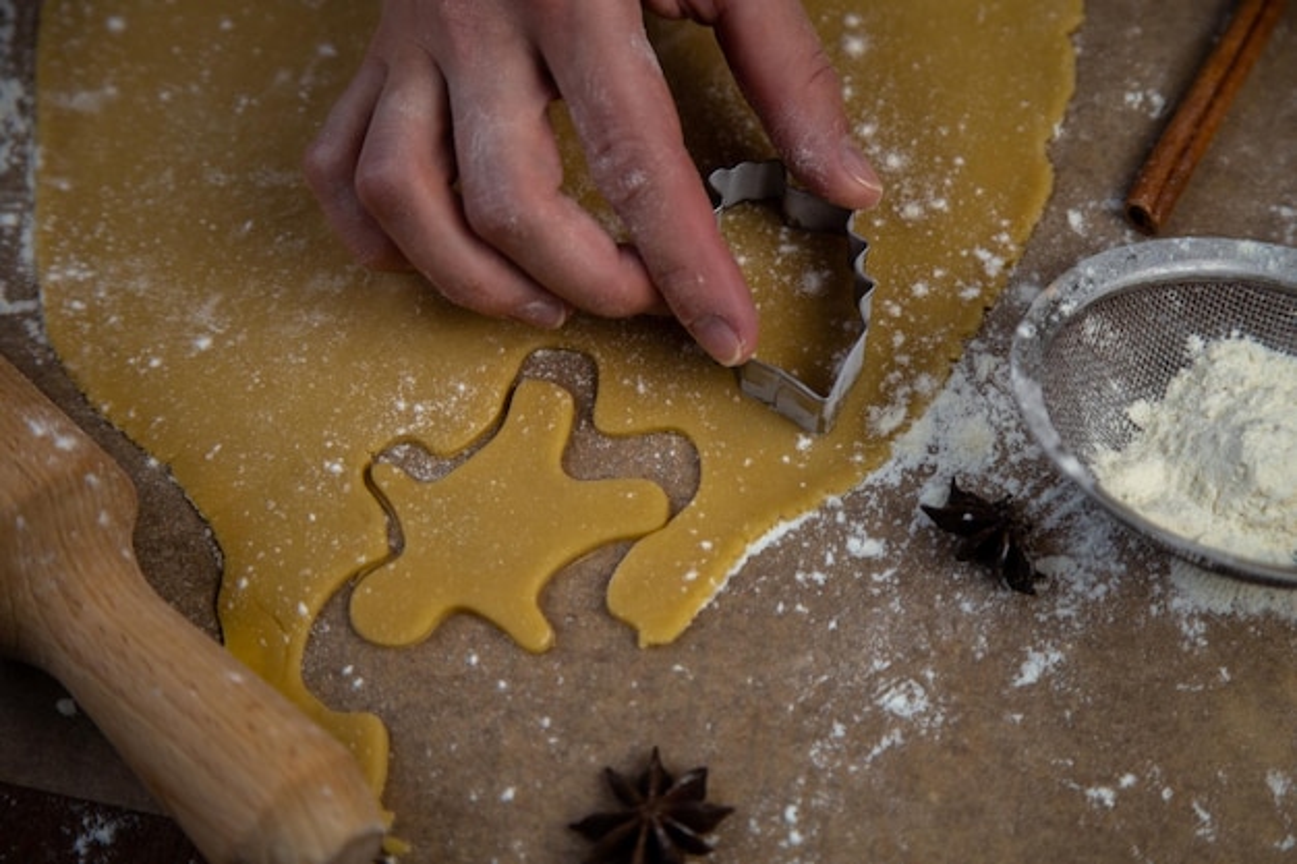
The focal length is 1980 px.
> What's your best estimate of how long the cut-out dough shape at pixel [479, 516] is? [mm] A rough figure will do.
roughly 70 mm
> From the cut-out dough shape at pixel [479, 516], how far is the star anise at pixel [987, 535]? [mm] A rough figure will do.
roughly 106 mm
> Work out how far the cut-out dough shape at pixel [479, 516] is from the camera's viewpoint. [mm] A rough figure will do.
roughly 421 mm
